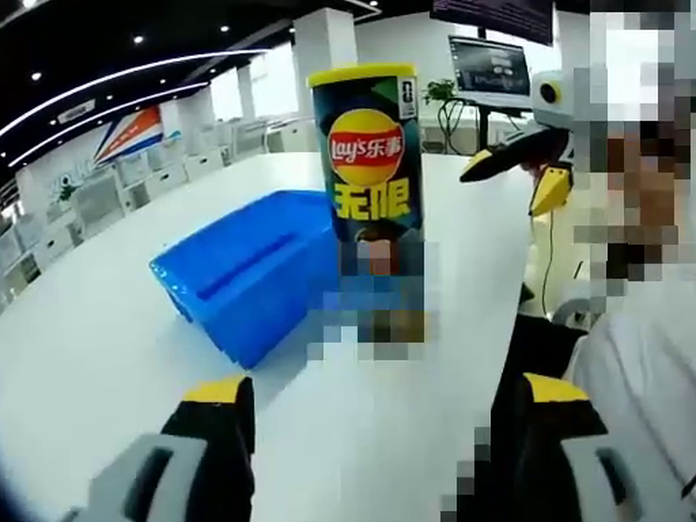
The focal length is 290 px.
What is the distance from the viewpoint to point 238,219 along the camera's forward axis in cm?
36.3

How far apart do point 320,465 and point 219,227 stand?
0.969 ft

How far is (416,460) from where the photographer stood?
5.77 inches

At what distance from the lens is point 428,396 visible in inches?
7.35

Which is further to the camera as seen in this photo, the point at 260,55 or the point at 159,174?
the point at 260,55

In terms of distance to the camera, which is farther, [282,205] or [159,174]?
[159,174]

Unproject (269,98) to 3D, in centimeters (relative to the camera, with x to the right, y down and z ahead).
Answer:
(-165.4, -316.9, 489.6)

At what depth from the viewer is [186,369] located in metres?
0.24

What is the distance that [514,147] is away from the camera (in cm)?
26.6

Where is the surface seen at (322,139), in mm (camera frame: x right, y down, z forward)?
(-16, -71, 159)

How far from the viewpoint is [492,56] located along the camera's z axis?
736 mm

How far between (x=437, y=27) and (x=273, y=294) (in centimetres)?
502.5

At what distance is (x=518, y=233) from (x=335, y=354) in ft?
1.00

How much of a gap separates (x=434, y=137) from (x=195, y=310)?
2.77 meters

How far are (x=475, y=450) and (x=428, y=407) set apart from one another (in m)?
0.05

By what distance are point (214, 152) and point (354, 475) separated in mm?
2741

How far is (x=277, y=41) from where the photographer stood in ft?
13.50

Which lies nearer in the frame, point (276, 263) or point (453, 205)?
point (276, 263)

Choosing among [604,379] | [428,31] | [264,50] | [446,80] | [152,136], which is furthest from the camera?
[152,136]

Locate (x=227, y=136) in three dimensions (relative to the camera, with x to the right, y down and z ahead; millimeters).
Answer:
(-1199, -1167, 2412)

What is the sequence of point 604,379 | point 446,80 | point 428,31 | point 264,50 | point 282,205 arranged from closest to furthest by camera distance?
point 604,379 < point 282,205 < point 446,80 < point 428,31 < point 264,50

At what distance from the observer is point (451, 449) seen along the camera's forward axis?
5.80 inches

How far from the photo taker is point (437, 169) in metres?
0.66
